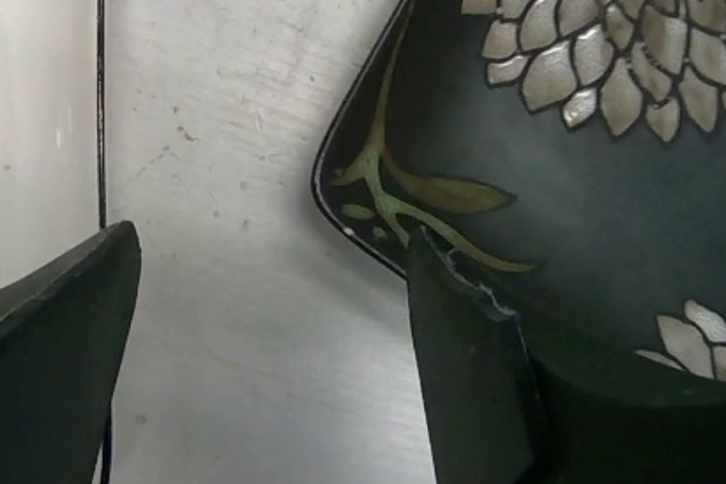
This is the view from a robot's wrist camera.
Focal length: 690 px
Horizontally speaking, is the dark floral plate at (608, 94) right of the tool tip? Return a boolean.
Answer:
true
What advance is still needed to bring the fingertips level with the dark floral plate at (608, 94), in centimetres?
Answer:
about 7.1 cm
